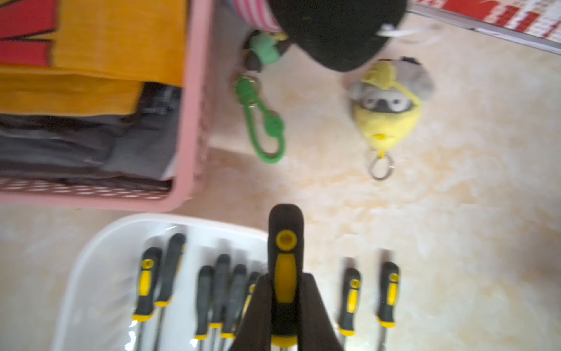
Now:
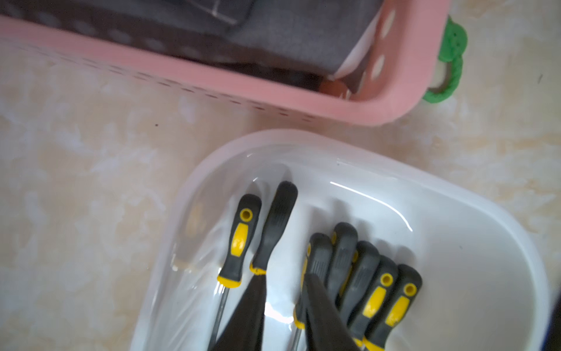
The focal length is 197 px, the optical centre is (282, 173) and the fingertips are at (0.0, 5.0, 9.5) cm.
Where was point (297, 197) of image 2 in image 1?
[186, 243]
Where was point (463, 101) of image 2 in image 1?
[293, 158]
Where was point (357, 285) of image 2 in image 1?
[233, 298]
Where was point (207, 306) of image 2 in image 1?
[126, 342]
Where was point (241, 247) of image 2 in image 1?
[147, 288]
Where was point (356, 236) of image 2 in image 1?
[228, 262]
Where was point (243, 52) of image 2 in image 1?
[112, 173]
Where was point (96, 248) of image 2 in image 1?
[29, 316]
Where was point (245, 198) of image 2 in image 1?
[147, 251]
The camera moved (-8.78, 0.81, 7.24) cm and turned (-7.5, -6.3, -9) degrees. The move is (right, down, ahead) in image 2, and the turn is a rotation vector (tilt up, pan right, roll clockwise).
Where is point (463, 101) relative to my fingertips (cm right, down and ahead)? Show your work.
Same point in image 1: (293, 158)
Lens distortion: small
With the camera's turn undone = (293, 158) rotated by (7.5, 6.3, 9) degrees = (320, 135)
Parallax in x = 320 - 463 = -143 px
Pixels from centre = 320 - 282 = 38 px
Depth = (focal length * move right - pixels from centre * move ahead) / parallax = (197 * (-8.78) - 38 * 7.24) / (-143) = (-1729.66 - 275.12) / (-143) = -2004.78 / (-143) = 14.0 cm
Right of the camera: about 12.9 cm
Down from the camera: about -4.8 cm
From the fingertips = (right, down, depth) - fingertips = (12.9, -4.8, 14.0) - (0.0, 5.0, 9.5) = (12.9, -9.8, 4.5) cm
Between the fingers? no
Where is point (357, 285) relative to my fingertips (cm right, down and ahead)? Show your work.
Same point in image 1: (233, 298)
Lens distortion: small
With the camera's turn undone = (233, 298) rotated by (7.5, 6.3, 9) degrees = (243, 255)
Parallax in x = 243 - 357 = -114 px
Pixels from centre = 243 - 282 = -39 px
Depth = (focal length * move right - pixels from centre * move ahead) / parallax = (197 * (-8.78) - (-39) * 7.24) / (-114) = (-1729.66 - (-282.36)) / (-114) = -1447.3 / (-114) = 12.7 cm
Right of the camera: about 4.8 cm
Down from the camera: about 6.8 cm
From the fingertips = (right, down, depth) - fingertips = (4.8, 6.8, 12.7) - (0.0, 5.0, 9.5) = (4.8, 1.8, 3.2) cm
Between the fingers? no
